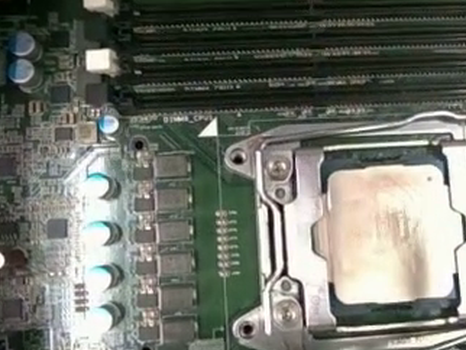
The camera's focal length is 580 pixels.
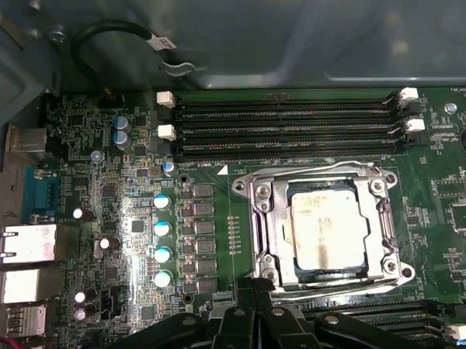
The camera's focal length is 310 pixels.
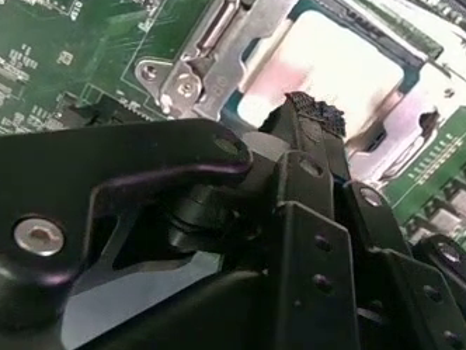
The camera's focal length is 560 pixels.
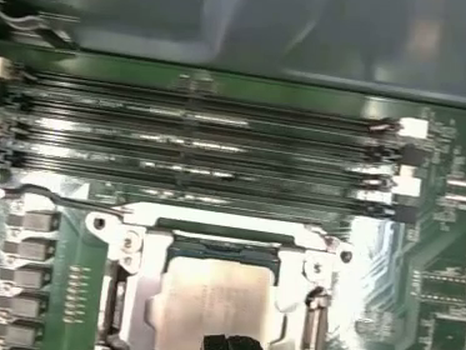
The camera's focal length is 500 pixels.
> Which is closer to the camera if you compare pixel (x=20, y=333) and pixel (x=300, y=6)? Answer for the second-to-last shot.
pixel (x=20, y=333)
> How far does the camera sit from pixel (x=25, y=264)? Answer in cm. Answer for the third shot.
about 6.6 cm
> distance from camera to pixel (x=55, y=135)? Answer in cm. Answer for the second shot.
about 17.7 cm
